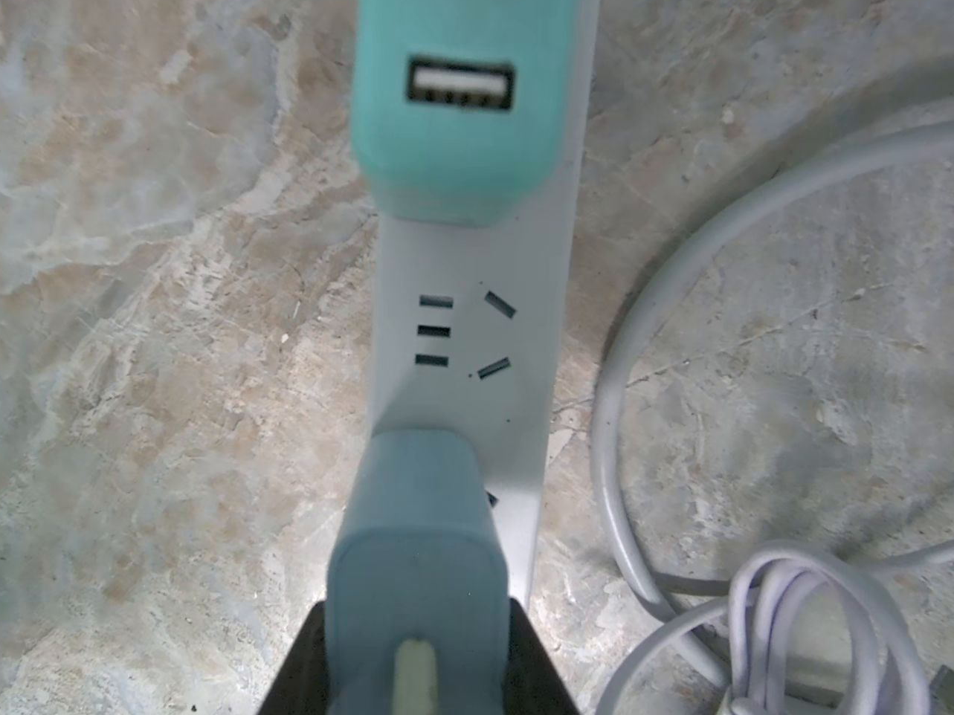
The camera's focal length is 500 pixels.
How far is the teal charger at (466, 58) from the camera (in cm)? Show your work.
True span ≈ 2.8 cm
Edge pixels: (356, 50), (571, 66)
Span in pixels = √((571 − 356)² + (66 − 50)²) = 216 px
Distance from the camera = focal length × true span ÷ span in pixels = 500 × 2.8 ÷ 216 = 6.5 cm
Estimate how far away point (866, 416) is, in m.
0.140
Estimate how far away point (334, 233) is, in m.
0.140
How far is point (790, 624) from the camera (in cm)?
14.3
